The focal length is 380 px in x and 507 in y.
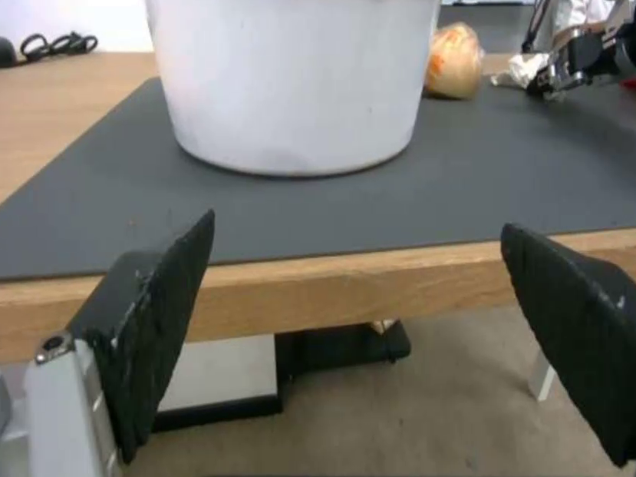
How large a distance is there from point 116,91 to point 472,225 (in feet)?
1.410

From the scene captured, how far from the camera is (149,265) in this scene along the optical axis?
0.095 meters

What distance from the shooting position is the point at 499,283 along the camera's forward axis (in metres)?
0.196

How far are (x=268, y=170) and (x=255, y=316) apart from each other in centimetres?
8.2

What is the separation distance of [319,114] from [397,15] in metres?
0.063

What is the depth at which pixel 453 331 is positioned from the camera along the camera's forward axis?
135.4 cm

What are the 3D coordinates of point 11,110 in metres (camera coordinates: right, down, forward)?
(-0.310, -0.096, 0.378)

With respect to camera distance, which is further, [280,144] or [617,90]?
[617,90]

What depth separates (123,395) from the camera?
7.9cm

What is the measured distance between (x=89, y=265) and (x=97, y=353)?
118mm

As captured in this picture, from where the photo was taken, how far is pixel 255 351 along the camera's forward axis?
1026 mm

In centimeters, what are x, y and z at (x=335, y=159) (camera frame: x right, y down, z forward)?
(1.2, -3.9, 24.5)

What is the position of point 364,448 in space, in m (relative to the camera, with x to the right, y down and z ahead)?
(0.129, 0.431, 1.012)

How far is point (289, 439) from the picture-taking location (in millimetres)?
1036

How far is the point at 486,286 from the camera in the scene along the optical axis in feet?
0.641

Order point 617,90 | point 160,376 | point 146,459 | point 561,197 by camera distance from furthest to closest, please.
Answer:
point 146,459
point 617,90
point 561,197
point 160,376

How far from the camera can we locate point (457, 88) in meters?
0.412

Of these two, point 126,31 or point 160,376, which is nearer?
point 160,376

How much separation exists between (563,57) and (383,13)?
0.298 meters

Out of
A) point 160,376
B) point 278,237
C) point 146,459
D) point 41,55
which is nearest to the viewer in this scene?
point 160,376

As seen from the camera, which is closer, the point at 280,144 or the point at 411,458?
the point at 280,144

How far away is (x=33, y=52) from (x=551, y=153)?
73.8cm

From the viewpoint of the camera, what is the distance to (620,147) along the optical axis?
12.14 inches
